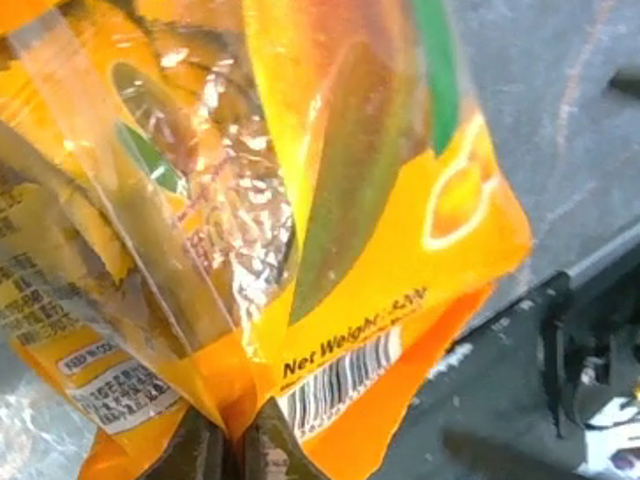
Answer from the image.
Between the spot at pixel (x=182, y=311) and the spot at pixel (x=358, y=449), the one closer to the camera is the spot at pixel (x=182, y=311).
Between the spot at pixel (x=293, y=348) and the spot at pixel (x=111, y=175), the one closer to the camera is the spot at pixel (x=111, y=175).
Between the spot at pixel (x=307, y=265) and the spot at pixel (x=623, y=385), the one closer to the camera is the spot at pixel (x=307, y=265).
